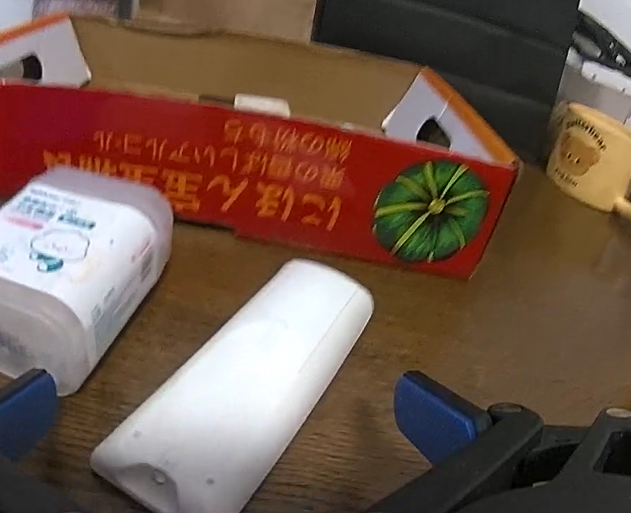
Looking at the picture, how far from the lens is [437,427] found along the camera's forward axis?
0.378 feet

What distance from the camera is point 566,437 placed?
0.09 meters

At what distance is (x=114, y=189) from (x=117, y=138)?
5.0 cm

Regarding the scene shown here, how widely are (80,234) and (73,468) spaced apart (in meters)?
0.08

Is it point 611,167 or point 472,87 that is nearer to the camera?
point 611,167

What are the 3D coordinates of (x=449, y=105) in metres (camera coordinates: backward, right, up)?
(-0.356, 0.099, 0.107)

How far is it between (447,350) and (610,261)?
0.730 ft

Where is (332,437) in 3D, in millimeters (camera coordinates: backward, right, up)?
(-176, 8, -63)

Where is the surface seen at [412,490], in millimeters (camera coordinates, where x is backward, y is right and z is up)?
(-68, 15, -33)

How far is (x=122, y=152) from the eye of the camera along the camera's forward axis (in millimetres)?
237

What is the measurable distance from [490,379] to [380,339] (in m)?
0.06

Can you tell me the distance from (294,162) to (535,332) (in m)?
0.15

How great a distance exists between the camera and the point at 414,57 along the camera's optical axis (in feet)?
1.59

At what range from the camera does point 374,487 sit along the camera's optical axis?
6.34 inches

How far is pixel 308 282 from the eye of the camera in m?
0.22

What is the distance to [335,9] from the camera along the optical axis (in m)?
0.47

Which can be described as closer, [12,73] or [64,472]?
[64,472]

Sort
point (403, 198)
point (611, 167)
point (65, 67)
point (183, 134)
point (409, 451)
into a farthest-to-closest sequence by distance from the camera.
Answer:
point (611, 167) > point (65, 67) > point (403, 198) > point (183, 134) > point (409, 451)

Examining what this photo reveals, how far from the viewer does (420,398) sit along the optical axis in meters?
0.12

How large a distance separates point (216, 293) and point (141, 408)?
80 mm

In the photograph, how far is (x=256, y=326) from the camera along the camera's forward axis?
0.19 m

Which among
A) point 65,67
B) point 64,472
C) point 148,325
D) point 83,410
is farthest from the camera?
point 65,67

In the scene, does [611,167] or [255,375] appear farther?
[611,167]
